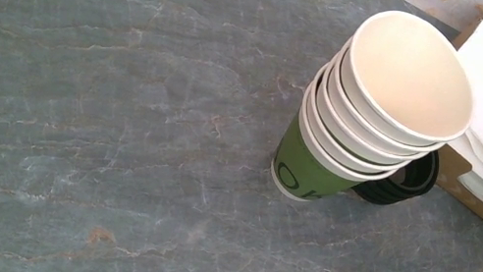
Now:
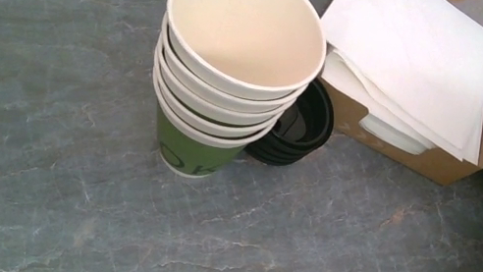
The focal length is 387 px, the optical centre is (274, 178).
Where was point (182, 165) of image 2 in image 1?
[295, 187]
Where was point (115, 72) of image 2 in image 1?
[243, 91]
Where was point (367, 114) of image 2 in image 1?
[469, 171]
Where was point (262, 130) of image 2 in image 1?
[389, 171]
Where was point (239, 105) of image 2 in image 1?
[388, 146]
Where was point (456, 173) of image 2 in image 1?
out of view
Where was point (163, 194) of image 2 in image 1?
[269, 211]
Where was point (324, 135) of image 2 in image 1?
[427, 183]
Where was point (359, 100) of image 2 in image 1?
[465, 156]
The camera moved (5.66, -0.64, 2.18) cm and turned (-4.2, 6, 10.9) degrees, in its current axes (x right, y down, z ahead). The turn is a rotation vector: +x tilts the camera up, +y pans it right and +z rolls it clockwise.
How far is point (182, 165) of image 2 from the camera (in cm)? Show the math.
In image 1: (295, 187)
Lens distortion: small
Corrected for the turn = (295, 187) rotated by (4.2, -6, -10.9) degrees = (253, 158)
Shift in x = 253 − 182 = 71 px
Pixels from centre = 253 − 274 = -21 px
Depth = (focal length × move right − pixels from centre × move ahead) ÷ shift = (387 × 5.66 − (-21) × 2.18) ÷ 71 = (2190.42 − (-45.78)) ÷ 71 = 2236.2 ÷ 71 = 31.5 cm
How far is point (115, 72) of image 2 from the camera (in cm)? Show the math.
In image 1: (243, 91)
Lens distortion: small
Corrected for the turn = (243, 91) rotated by (4.2, -6, -10.9) degrees = (182, 71)
Shift in x = 182 − 115 = 67 px
Pixels from centre = 182 − 274 = -92 px
Depth = (focal length × move right − pixels from centre × move ahead) ÷ shift = (387 × 5.66 − (-92) × 2.18) ÷ 67 = (2190.42 − (-200.56)) ÷ 67 = 2390.98 ÷ 67 = 35.7 cm
